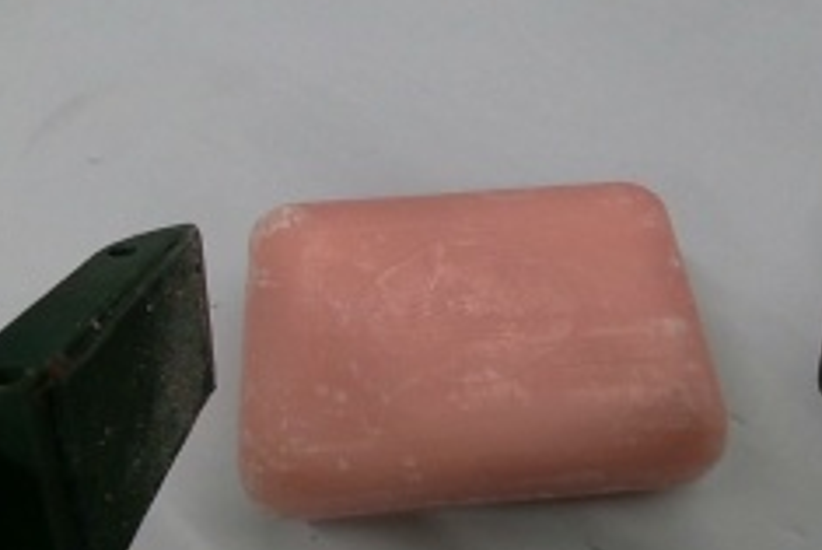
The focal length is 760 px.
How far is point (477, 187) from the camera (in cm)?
17.2
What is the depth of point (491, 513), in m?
0.14
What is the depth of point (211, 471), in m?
0.14
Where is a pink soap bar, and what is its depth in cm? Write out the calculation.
Location: (477, 366)
Edge pixels: (245, 366), (701, 331)
Size in pixels = √((701 − 245)² + (366 − 331)²) = 457 px
Actual size ≈ 7.4 cm
Distance = focal length × actual size / size in pixels = 760 × 7.4 / 457 = 12.3 cm
